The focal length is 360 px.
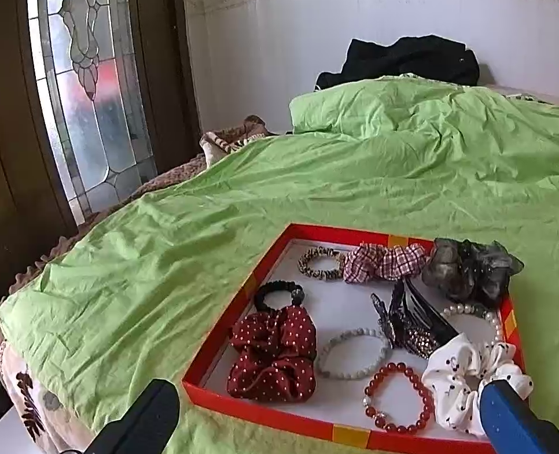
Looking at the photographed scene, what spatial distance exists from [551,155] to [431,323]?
53.9 centimetres

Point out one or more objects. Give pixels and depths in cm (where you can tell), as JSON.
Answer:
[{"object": "red dotted scrunchie", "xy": [272, 353], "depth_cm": 27.1}, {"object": "red bead bracelet", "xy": [399, 397]}, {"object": "red tray", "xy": [275, 414], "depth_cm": 22.6}]

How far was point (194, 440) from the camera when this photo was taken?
231 mm

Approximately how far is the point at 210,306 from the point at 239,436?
16.0 cm

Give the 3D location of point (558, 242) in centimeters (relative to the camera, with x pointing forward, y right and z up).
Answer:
(41.1, 41.1, -0.8)

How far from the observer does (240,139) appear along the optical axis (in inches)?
36.09

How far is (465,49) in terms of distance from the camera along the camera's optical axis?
777 mm

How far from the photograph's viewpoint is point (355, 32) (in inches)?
37.66

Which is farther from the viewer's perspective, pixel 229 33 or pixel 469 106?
pixel 229 33

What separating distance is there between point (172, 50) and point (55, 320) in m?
1.07

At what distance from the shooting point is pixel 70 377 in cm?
29.7

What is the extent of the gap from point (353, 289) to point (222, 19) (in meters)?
1.19

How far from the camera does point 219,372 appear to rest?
0.936 feet

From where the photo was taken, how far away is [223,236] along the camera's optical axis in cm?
48.7

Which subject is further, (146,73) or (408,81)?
(146,73)

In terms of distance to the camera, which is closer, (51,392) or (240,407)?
(240,407)

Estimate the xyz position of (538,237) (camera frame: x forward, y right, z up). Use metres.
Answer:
(0.428, 0.381, -0.003)

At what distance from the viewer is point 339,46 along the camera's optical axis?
39.46 inches
